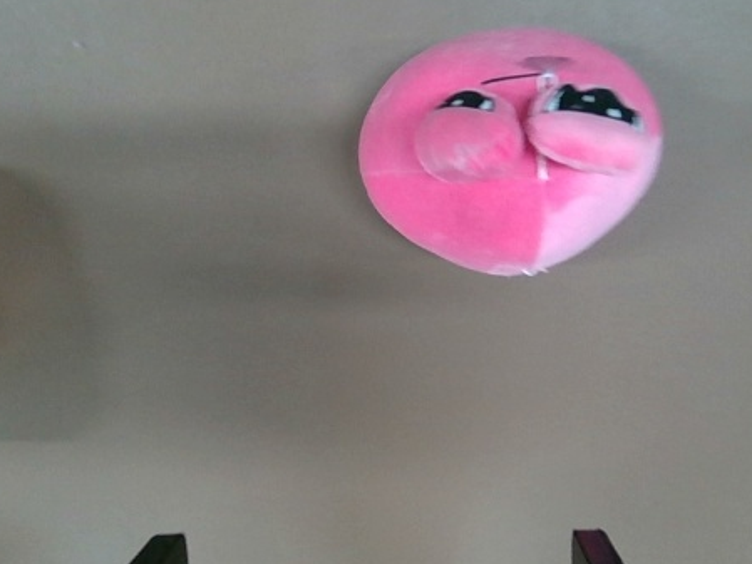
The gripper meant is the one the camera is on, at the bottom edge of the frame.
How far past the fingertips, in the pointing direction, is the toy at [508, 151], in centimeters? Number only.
15.7
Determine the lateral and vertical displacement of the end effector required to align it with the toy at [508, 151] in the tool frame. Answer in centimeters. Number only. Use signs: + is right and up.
(+5.2, +11.5)
